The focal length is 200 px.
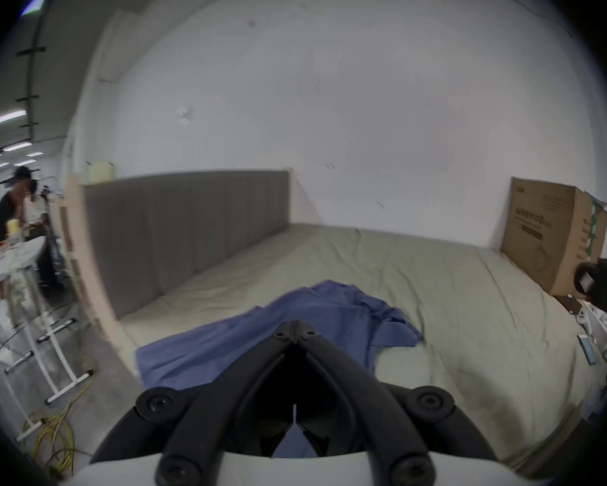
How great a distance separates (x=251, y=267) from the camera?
0.686 meters

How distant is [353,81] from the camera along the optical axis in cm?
93.3

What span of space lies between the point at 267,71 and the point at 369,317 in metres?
1.600

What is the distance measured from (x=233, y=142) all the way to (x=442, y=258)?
154.4 cm

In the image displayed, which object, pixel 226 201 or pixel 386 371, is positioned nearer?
pixel 386 371

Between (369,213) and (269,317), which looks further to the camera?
(369,213)

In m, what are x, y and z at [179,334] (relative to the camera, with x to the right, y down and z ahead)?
(-0.268, 0.201, 0.345)

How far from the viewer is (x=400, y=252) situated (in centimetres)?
83.0

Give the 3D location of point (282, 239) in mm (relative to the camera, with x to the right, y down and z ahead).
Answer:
(-107, -20, 993)

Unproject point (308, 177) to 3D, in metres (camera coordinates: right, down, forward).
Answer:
(0.032, -0.423, 1.231)

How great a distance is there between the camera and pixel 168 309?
42.1 centimetres

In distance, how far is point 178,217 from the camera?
1.625ft

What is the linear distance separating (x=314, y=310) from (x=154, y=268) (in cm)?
44.1

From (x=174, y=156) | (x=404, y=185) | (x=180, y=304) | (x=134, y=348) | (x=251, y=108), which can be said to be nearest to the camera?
(x=134, y=348)

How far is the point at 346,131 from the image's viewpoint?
1.060 meters

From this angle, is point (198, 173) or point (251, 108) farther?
point (251, 108)

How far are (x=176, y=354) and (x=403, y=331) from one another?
452 millimetres

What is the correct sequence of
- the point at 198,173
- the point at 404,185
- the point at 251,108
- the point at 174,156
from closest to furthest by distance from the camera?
the point at 198,173 → the point at 404,185 → the point at 251,108 → the point at 174,156

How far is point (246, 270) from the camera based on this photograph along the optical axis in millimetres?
661

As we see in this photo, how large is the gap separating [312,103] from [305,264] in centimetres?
103.3

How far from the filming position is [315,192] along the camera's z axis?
4.085ft

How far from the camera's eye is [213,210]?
63.1 centimetres

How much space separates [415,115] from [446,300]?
1032 millimetres
